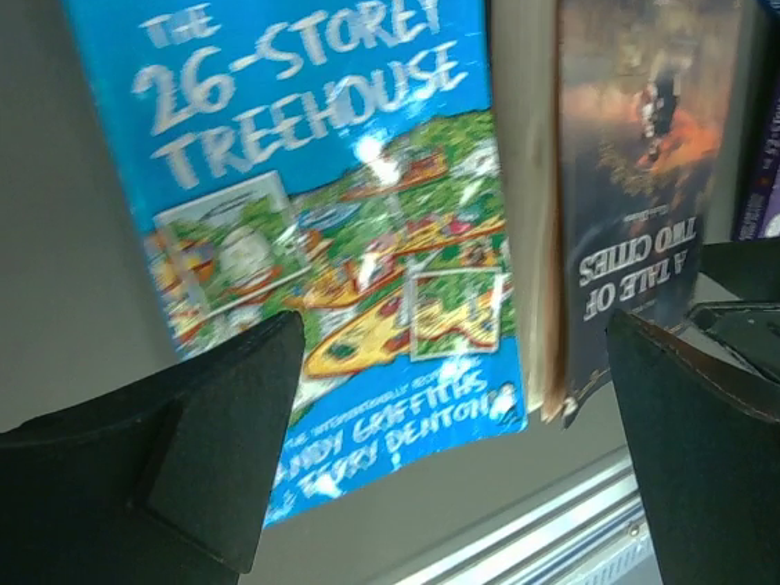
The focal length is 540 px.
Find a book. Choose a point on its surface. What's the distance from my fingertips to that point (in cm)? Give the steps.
Where the fingertips would meet: pixel (453, 323), depth ≈ 14.9 cm
Book: pixel (296, 115), depth ≈ 17.8 cm
Forward = object depth − fingertip depth = 17.8 − 14.9 = 2.9 cm
Right of the fingertips ≈ -5.2 cm
Down from the fingertips ≈ -6.5 cm
Distance = √(forward² + right² + down²) = √(2.9² + (-5.2)² + (-6.5)²) = 8.8 cm
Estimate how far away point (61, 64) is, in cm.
15.6
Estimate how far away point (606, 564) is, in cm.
44.7
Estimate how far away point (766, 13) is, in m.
0.369
